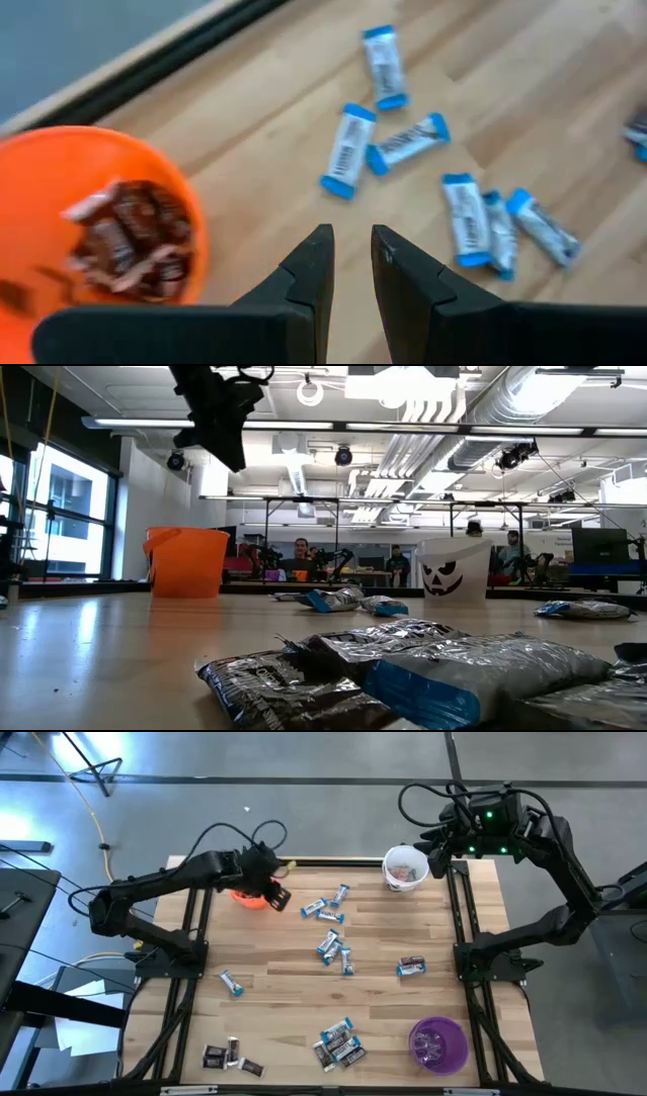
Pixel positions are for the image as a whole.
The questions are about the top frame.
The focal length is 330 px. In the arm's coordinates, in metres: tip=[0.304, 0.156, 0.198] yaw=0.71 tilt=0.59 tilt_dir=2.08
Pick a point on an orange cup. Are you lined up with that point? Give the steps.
Orange cup: at (92, 237)
Where the gripper would land: (308, 255)
Offset right in the image ~ -0.176 m
Offset up in the image ~ 0.012 m
Image right, in the arm's axes = (cos(yaw), sin(yaw)) = (cos(0.71), sin(0.71)) = (0.758, 0.652)
Image up, in the arm's axes = (-sin(yaw), cos(yaw)) = (-0.652, 0.758)
Move = offset right * image right + offset up * image up = -0.176 * (0.758, 0.652) + 0.012 * (-0.652, 0.758) = (-0.141, -0.106) m
Target = tip + move = (0.304, 0.156) + (-0.141, -0.106) = (0.163, 0.050) m
Length of the move = sqrt((-0.141)**2 + (-0.106)**2) = 0.176 m
Lined up (within 0.02 m)? 0.176 >= 0.02, so no
